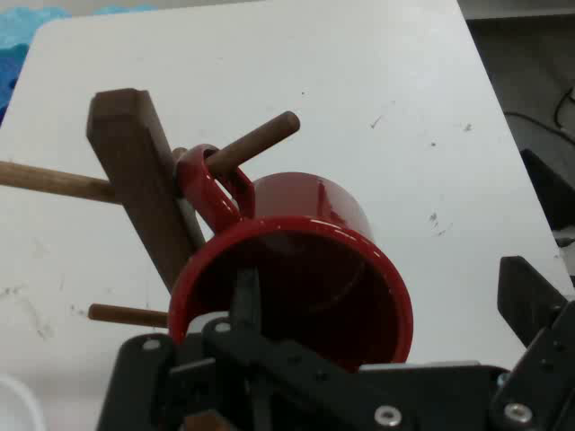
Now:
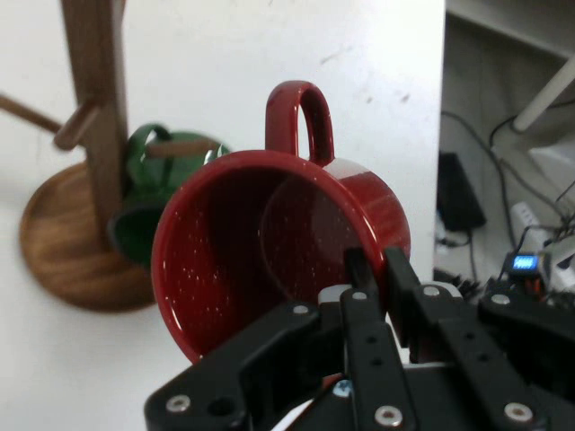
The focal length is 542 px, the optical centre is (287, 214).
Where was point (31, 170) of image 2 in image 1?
hidden
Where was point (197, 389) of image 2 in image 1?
on the gripper
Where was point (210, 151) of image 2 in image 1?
hidden
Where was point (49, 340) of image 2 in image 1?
out of view
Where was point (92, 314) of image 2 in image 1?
out of view
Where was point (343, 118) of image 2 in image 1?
[415, 171]
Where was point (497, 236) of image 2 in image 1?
out of view
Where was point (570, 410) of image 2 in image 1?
on the gripper
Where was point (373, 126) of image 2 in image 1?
[448, 167]
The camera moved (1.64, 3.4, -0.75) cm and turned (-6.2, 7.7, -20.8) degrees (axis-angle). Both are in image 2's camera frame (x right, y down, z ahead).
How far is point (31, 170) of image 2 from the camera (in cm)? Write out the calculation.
Match in image 1: hidden, so can't triangulate
Depth ≈ 46.3 cm
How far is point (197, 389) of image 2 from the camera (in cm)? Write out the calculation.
Match in image 1: it moves with the camera, so can't triangulate
Depth ≈ 11.1 cm
